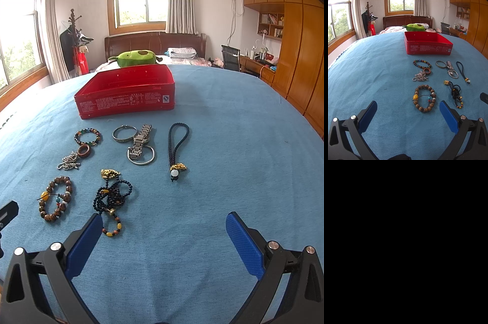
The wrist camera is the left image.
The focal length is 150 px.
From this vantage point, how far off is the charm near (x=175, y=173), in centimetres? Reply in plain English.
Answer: 21.7 centimetres, roughly.
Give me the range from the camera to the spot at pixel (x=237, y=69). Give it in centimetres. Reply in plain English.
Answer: It's 175.7 centimetres away.
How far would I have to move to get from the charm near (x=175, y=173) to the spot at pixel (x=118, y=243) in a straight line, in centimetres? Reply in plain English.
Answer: The distance is about 12.1 centimetres.
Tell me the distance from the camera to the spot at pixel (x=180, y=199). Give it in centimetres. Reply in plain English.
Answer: I'd estimate 20.5 centimetres.
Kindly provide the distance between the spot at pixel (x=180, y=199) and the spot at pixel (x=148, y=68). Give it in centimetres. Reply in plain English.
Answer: It comes to 46.3 centimetres.
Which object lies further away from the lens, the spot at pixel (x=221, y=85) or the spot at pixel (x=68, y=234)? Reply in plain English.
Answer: My answer is the spot at pixel (x=221, y=85).
